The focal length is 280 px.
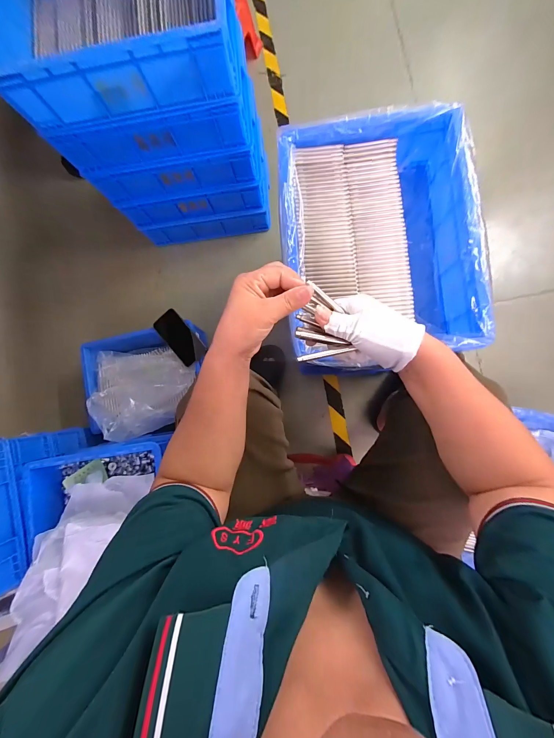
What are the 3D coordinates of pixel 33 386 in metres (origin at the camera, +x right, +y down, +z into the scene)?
(-0.875, 0.063, 1.021)

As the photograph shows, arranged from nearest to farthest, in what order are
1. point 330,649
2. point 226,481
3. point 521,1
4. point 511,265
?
point 330,649 → point 226,481 → point 511,265 → point 521,1

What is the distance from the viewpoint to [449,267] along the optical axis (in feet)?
1.676

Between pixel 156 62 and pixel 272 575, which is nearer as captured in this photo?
pixel 272 575

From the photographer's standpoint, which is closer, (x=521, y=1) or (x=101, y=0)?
(x=101, y=0)

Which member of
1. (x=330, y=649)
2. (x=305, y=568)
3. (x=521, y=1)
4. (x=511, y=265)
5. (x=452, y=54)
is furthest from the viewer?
(x=452, y=54)

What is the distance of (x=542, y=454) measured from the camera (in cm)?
30.6

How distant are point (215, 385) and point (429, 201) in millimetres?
542

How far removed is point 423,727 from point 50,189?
5.023 feet

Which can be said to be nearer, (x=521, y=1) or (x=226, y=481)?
(x=226, y=481)

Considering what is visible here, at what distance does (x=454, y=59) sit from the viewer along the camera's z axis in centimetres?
110.8

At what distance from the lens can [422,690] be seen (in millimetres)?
148

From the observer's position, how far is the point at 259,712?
0.456ft

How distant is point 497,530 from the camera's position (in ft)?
0.864

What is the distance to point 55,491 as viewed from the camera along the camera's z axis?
24.24 inches

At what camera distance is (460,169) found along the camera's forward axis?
456 mm

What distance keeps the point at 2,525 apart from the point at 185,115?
2.827ft

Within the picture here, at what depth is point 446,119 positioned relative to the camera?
47.2cm

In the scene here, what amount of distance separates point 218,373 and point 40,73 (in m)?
0.590

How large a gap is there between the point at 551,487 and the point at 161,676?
1.235 ft

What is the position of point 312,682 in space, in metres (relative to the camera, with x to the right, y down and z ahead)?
(0.019, 0.174, 0.157)

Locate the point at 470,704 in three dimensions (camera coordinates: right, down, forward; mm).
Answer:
(94, 164, 138)

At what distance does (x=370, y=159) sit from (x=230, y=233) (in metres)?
0.537
